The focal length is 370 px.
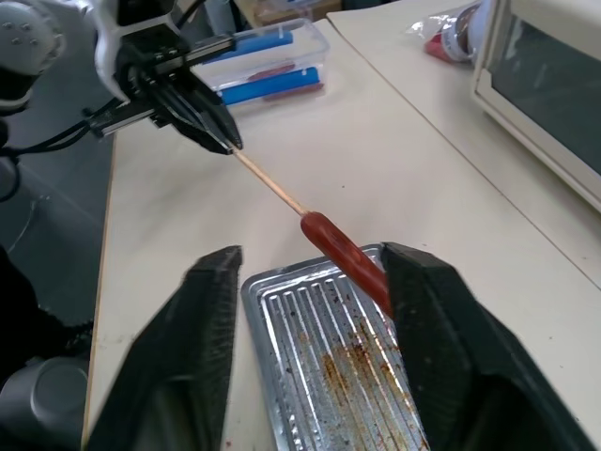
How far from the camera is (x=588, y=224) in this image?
328 mm

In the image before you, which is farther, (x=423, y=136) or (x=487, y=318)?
(x=423, y=136)

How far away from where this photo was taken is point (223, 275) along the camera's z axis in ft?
0.264

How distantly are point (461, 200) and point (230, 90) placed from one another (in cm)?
29.6

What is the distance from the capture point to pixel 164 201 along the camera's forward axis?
408 mm

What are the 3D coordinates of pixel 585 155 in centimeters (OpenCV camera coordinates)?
(24.4, -5.9, 30.7)

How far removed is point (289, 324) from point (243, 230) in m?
0.114

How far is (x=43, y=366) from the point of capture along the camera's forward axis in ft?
1.293

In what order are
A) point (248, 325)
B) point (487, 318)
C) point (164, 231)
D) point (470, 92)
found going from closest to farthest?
point (487, 318) → point (248, 325) → point (164, 231) → point (470, 92)

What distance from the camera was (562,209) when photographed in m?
0.342

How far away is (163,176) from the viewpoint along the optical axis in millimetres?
439

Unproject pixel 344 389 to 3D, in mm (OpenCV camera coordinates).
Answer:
(35, 115, 259)

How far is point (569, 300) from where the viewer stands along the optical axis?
28.6 cm

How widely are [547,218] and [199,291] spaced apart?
36.6cm

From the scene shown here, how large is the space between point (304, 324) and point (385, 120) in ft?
0.951

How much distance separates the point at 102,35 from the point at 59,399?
1.168ft

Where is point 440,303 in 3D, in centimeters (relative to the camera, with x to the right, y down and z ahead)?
(2.7, 1.4, 6.7)

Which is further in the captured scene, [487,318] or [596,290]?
[596,290]

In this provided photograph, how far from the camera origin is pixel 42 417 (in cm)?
36.5

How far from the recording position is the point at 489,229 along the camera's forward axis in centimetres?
34.2

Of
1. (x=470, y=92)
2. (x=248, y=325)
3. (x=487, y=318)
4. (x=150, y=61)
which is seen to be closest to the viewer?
(x=487, y=318)

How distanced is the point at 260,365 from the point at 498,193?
0.928 feet

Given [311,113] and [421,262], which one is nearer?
[421,262]
